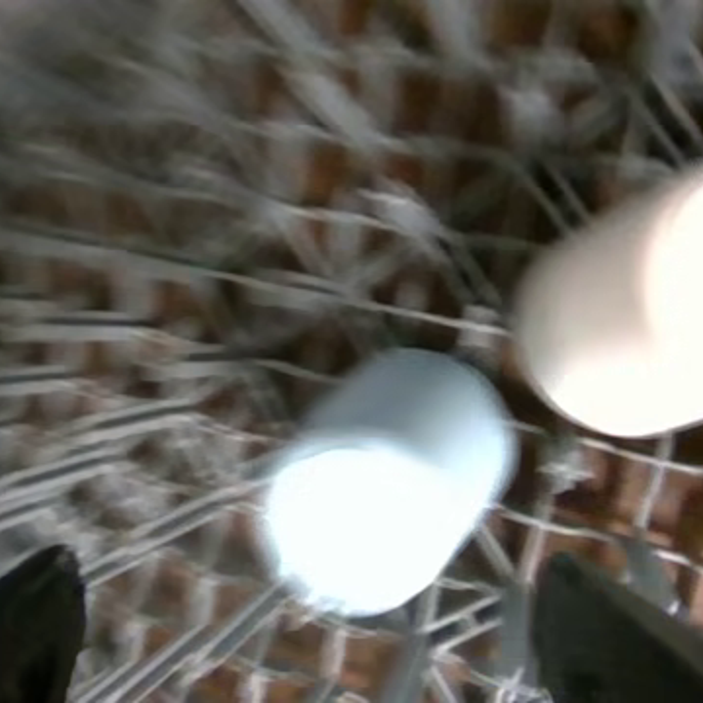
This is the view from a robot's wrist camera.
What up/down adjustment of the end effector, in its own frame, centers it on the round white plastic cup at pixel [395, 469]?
Move the gripper 34 mm down.
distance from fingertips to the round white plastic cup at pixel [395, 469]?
88 mm, roughly.
